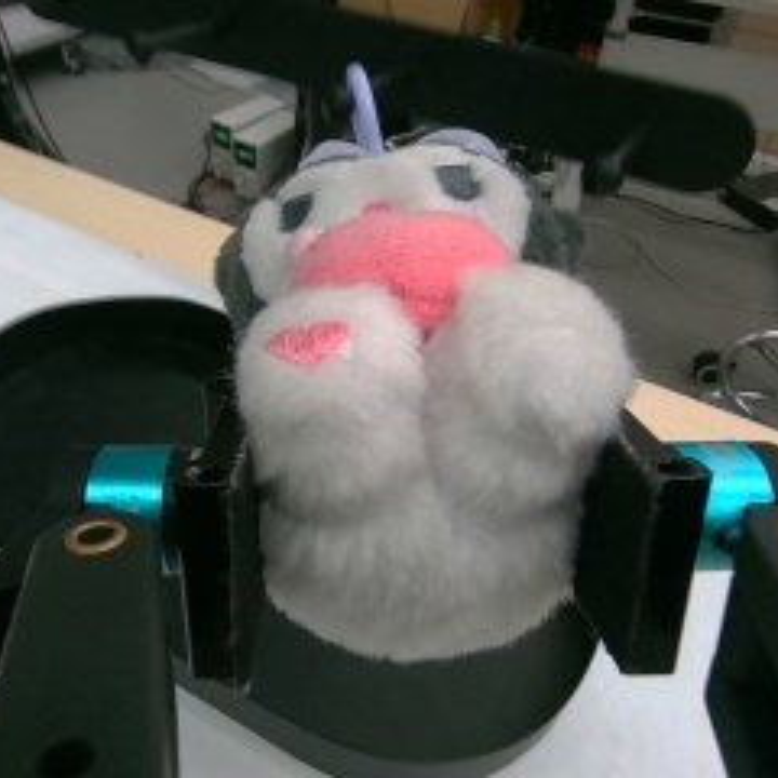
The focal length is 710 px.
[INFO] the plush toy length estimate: 6.8 cm
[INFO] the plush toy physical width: 4.3 cm
